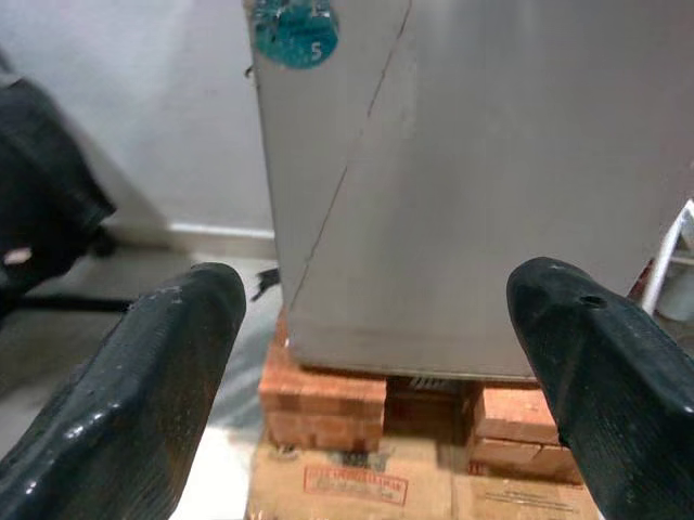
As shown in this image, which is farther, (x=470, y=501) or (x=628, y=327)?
(x=470, y=501)

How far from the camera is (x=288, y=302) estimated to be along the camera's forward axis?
645 millimetres

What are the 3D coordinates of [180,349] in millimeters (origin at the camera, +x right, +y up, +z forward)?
(-26, -14, 68)

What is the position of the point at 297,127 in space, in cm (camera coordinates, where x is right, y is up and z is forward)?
(-5.3, 13.6, 44.9)

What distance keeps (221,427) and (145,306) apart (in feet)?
2.934

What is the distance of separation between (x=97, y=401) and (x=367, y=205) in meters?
0.458

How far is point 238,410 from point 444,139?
708mm

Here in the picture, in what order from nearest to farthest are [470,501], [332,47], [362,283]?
[332,47]
[362,283]
[470,501]

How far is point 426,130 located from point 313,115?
11.3 cm

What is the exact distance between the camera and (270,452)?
839 millimetres

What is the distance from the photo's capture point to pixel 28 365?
96.8 cm

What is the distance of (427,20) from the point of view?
0.371 metres

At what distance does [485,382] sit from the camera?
29.06 inches

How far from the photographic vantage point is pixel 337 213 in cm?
51.6

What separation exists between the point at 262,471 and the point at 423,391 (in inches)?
13.99

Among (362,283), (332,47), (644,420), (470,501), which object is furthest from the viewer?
(470,501)

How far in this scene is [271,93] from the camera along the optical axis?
0.428 meters

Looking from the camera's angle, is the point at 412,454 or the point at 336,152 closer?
the point at 336,152

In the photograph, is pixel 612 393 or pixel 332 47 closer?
pixel 612 393

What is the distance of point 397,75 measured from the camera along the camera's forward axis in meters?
0.405

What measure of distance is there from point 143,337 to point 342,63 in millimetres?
389

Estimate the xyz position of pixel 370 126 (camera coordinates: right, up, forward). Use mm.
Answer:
(20, 134, 440)

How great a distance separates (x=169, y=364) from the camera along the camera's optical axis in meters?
0.064
